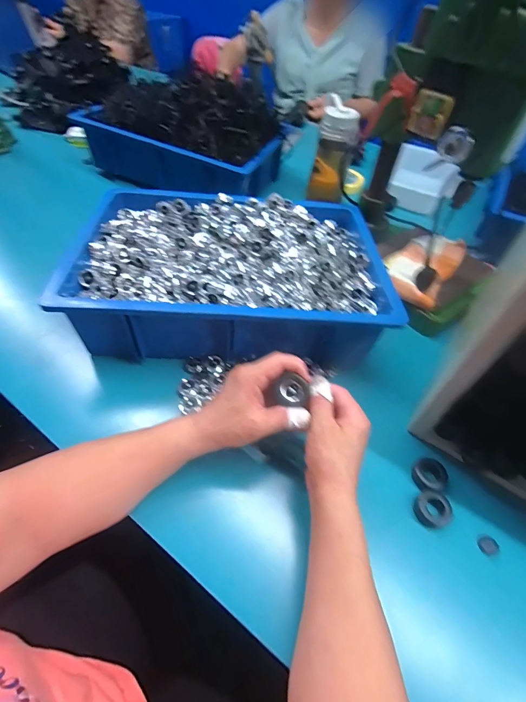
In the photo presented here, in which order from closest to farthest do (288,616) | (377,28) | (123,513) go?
(288,616) → (123,513) → (377,28)

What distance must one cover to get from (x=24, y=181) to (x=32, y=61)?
2.104 feet

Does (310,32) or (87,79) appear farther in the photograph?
(310,32)

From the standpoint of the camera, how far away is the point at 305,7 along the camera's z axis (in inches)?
50.48

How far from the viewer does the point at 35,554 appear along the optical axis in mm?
304

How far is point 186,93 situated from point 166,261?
516 mm

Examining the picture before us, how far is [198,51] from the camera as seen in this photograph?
6.129ft

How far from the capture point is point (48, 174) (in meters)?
0.989

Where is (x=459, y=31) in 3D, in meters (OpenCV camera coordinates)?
(0.250, -0.406, 0.421)

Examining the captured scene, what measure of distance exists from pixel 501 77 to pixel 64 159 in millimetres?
1085

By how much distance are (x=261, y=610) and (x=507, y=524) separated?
289 mm

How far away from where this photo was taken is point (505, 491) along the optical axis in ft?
1.291

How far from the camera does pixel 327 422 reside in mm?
327

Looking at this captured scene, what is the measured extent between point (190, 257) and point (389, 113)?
386mm

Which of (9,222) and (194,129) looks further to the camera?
(9,222)

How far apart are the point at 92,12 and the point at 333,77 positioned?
5.101ft

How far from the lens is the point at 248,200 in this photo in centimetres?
57.6

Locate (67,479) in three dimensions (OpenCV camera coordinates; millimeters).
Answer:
(-179, 117, 303)

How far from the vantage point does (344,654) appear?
23.9 cm

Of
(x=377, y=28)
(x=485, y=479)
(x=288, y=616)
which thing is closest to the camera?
(x=288, y=616)

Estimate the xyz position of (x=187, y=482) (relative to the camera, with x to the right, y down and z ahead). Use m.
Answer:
(-0.085, 0.149, 0.374)

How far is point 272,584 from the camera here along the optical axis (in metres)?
0.323

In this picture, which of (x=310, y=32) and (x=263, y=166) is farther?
(x=310, y=32)
